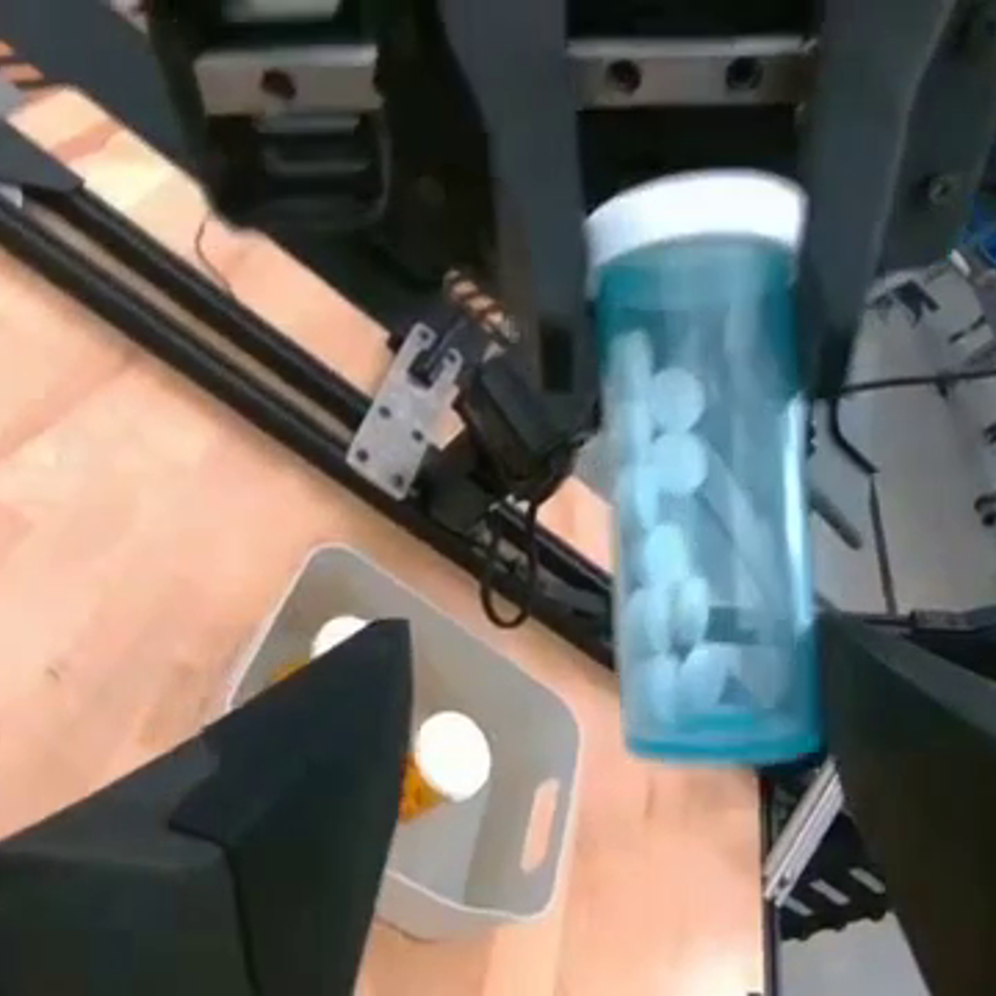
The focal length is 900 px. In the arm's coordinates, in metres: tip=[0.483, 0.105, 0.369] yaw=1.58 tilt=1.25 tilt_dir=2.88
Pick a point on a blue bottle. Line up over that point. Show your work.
Blue bottle: at (701, 474)
Spot straight below the gripper: (620, 662)
Error right in the picture ≈ -0.008 m (measured in the arm's xy plane; from this camera angle, the point appears right of the landing spot)
Error up in the picture ≈ 0.009 m
Picture right, in the arm's axes = (cos(yaw), sin(yaw)) = (cos(1.58), sin(1.58)) = (-0.009, 1.000)
Picture up, in the arm's axes = (-sin(yaw), cos(yaw)) = (-1.000, -0.009)
Move = error right * picture right + error up * picture up = -0.008 * (-0.009, 1.000) + 0.009 * (-1.000, -0.009) = (-0.009, -0.008) m
Target = tip + move = (0.483, 0.105) + (-0.009, -0.008) = (0.474, 0.097) m
Length of the move = sqrt((-0.009)^2 + (-0.008)^2) = 0.012 m
Lined up already (within 0.02 m)? 0.012 < 0.02, so yes
